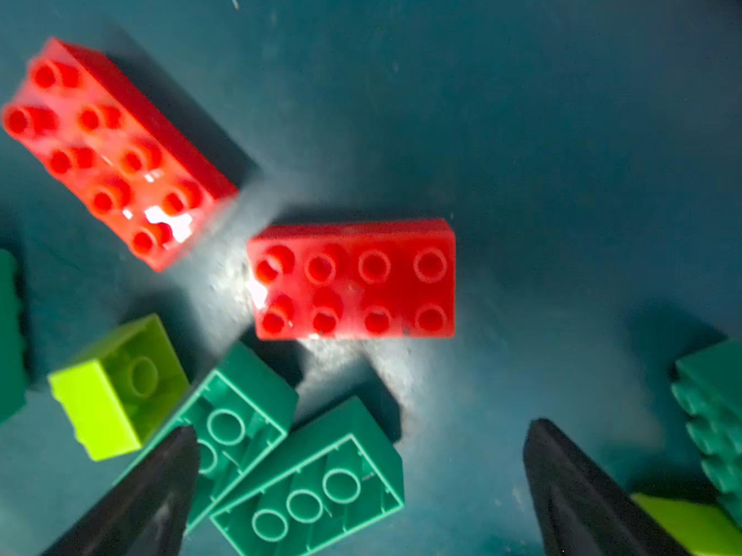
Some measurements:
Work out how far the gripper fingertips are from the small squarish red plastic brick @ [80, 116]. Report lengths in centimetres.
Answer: 11.7 cm
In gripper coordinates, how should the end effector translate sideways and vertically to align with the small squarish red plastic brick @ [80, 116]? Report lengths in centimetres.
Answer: 8.0 cm left, then 7.2 cm up
